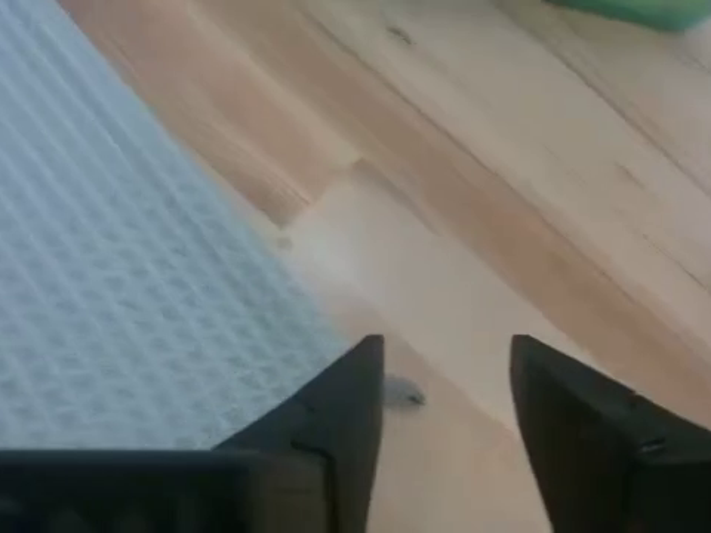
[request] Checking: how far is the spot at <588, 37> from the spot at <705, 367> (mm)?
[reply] ~166 millimeters
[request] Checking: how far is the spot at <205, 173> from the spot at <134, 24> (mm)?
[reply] ~66 millimeters
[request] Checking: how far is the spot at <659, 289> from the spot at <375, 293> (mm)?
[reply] ~123 millimeters
